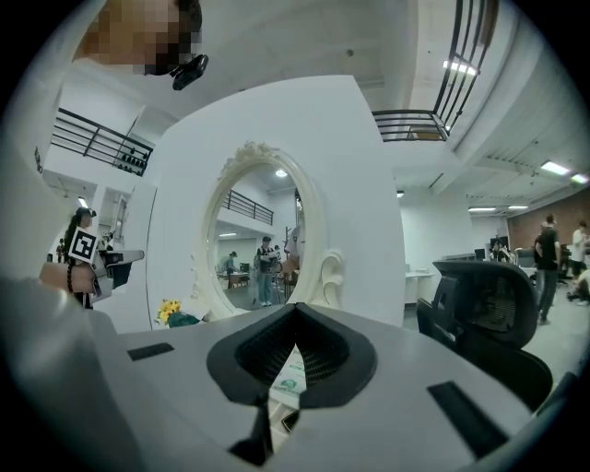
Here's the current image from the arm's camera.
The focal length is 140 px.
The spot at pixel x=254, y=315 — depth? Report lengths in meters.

Around 0.087 meters.

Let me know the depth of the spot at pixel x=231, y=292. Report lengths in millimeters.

Close to 489 millimeters.

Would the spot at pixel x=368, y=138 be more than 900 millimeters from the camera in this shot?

no

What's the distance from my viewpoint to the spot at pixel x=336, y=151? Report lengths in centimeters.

Estimated at 39.2 centimeters.

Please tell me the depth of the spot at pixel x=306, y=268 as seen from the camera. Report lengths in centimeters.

The camera is 33.9 centimeters from the spot at pixel x=306, y=268.

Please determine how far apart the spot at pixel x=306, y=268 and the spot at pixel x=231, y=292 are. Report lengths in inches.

Roughly 13.4 inches in a straight line.

